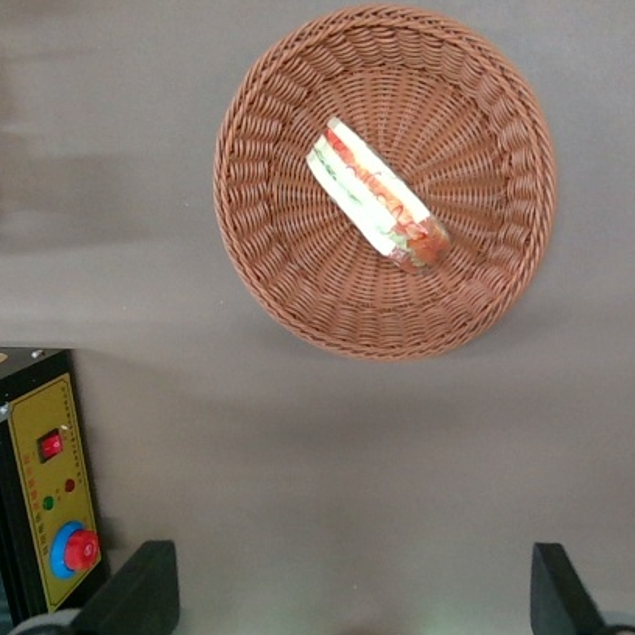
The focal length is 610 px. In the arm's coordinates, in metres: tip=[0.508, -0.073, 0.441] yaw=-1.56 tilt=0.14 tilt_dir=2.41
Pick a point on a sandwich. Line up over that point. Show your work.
Sandwich: pixel (377, 193)
Going straight down, the gripper lands at: (431, 293)
Gap right in the image: about -0.038 m
Gap up in the image: about 0.092 m
Image right, in the arm's axes = (cos(yaw), sin(yaw)) = (cos(-1.56), sin(-1.56)) = (0.011, -1.000)
Image up, in the arm's axes = (-sin(yaw), cos(yaw)) = (1.000, 0.011)
Move = gap right * image right + gap up * image up = -0.038 * (0.011, -1.000) + 0.092 * (1.000, 0.011) = (0.092, 0.039) m
New position = tip + move = (0.508, -0.073) + (0.092, 0.039) = (0.600, -0.034) m
Length of the move = sqrt(0.092^2 + 0.039^2) = 0.100 m
Lined up to begin with (within 0.02 m)? 0.100 >= 0.02, so no
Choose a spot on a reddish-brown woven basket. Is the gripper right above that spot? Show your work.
Reddish-brown woven basket: pixel (276, 257)
Going straight down, the gripper lands at: (431, 293)
Gap right in the image: about -0.146 m
Gap up in the image: about 0.035 m
Image right, in the arm's axes = (cos(yaw), sin(yaw)) = (cos(-1.56), sin(-1.56)) = (0.011, -1.000)
Image up, in the arm's axes = (-sin(yaw), cos(yaw)) = (1.000, 0.011)
Move = gap right * image right + gap up * image up = -0.146 * (0.011, -1.000) + 0.035 * (1.000, 0.011) = (0.033, 0.146) m
New position = tip + move = (0.508, -0.073) + (0.033, 0.146) = (0.541, 0.073) m
Length of the move = sqrt(0.033^2 + 0.146^2) = 0.150 m
Lined up (within 0.02 m)? 0.150 >= 0.02, so no
